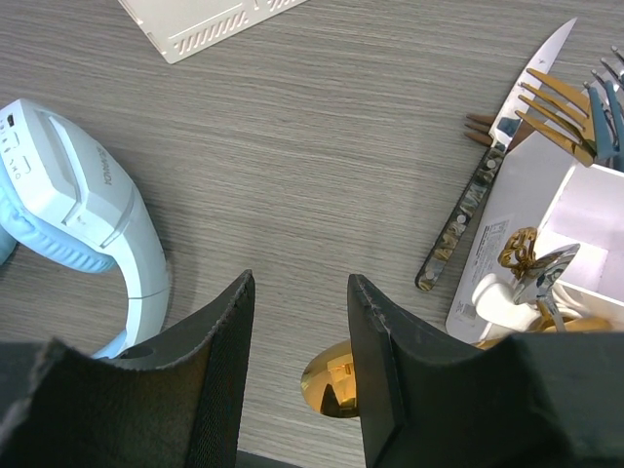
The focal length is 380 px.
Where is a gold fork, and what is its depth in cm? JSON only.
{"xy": [579, 124], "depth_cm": 15.0}
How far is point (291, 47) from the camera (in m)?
0.30
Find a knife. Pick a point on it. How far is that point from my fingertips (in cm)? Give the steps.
Where the fingertips would meet: pixel (304, 283), depth: about 14.9 cm
Knife: pixel (505, 126), depth: about 27.9 cm
Ahead = object depth - fingertip depth = 27.9 - 14.9 = 13.0 cm
Right of the fingertips: about 14.5 cm
Down from the fingertips: about -9.9 cm
Straight-line distance = sqrt(ahead^2 + right^2 + down^2) = sqrt(13.0^2 + 14.5^2 + (-9.9)^2) = 21.8 cm
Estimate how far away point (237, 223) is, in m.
0.29
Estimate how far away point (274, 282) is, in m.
0.28
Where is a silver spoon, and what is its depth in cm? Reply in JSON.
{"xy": [533, 290], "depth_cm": 15.9}
